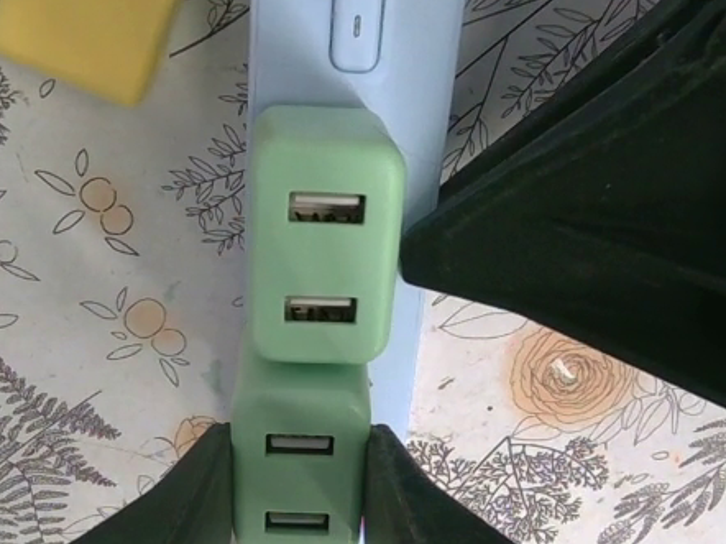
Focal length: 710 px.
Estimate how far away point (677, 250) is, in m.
0.121
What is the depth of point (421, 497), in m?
0.100
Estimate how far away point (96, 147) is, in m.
0.181
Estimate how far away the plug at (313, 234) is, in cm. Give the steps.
Actual size: about 2.4 cm
Edge pixels: (252, 234), (400, 236)
Size in the image = sqrt((400 - 252)^2 + (236 - 234)^2) = 148 px
Distance = focal length * actual size / size in the image = 710 * 2.4 / 148 = 11.5 cm
